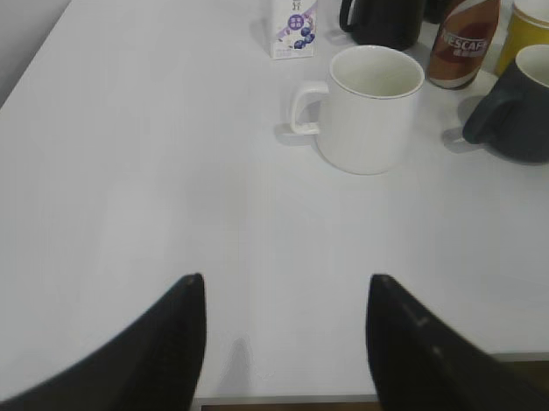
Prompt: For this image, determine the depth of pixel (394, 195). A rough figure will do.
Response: 0.39 m, roughly.

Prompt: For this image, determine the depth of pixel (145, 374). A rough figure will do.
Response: 0.07 m, roughly.

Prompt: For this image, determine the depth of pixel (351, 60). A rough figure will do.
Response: 0.39 m, roughly.

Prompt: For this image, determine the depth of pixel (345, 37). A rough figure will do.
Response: 0.57 m, roughly.

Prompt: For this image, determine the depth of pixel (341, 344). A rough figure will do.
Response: 0.30 m, roughly.

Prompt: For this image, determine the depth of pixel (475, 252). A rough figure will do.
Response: 0.35 m, roughly.

